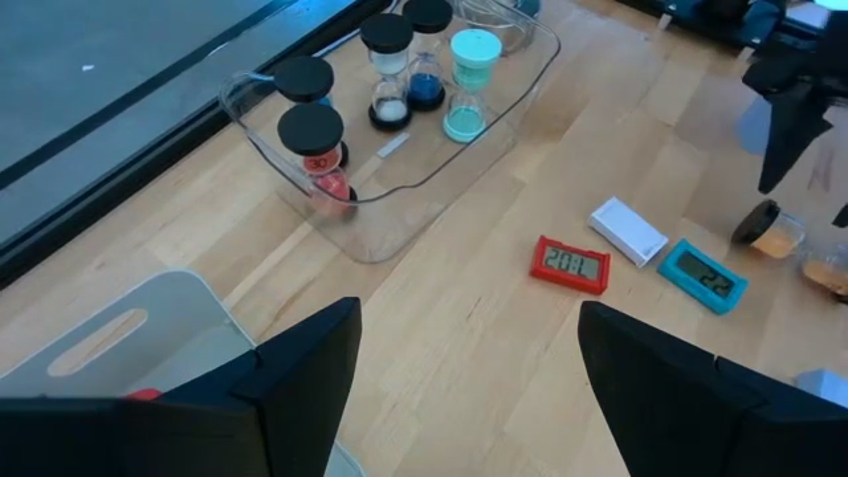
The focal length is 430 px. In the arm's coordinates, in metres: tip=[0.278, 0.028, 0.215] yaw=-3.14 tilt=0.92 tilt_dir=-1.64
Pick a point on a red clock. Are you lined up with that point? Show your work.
Red clock: at (570, 265)
Going straight down, the gripper lands at: (415, 444)
Error right in the picture ≈ 0.128 m
Error up in the picture ≈ 0.138 m
Picture right, in the arm's axes = (cos(yaw), sin(yaw)) = (cos(-3.14), sin(-3.14)) = (-1.000, -0.002)
Picture up, in the arm's axes = (-sin(yaw), cos(yaw)) = (0.002, -1.000)
Move = error right × picture right + error up × picture up = 0.128 × (-1.000, -0.002) + 0.138 × (0.002, -1.000) = (-0.128, -0.138) m
Goal = tip + move = (0.278, 0.028) + (-0.128, -0.138) = (0.150, -0.110) m
Length of the move = √((-0.128)² + (-0.138)²) = 0.188 m
Lined up (within 0.02 m)? 0.188 ≥ 0.02, so no
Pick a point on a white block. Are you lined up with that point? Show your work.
White block: at (627, 231)
Going straight down, the gripper lands at: (415, 444)
Error right in the picture ≈ 0.184 m
Error up in the picture ≈ 0.171 m
Picture right, in the arm's axes = (cos(yaw), sin(yaw)) = (cos(-3.14), sin(-3.14)) = (-1.000, -0.002)
Picture up, in the arm's axes = (-sin(yaw), cos(yaw)) = (0.002, -1.000)
Move = error right × picture right + error up × picture up = 0.184 × (-1.000, -0.002) + 0.171 × (0.002, -1.000) = (-0.184, -0.171) m
Goal = tip + move = (0.278, 0.028) + (-0.184, -0.171) = (0.094, -0.143) m
Length of the move = √((-0.184)² + (-0.171)²) = 0.251 m
Lined up (within 0.02 m)? 0.251 ≥ 0.02, so no
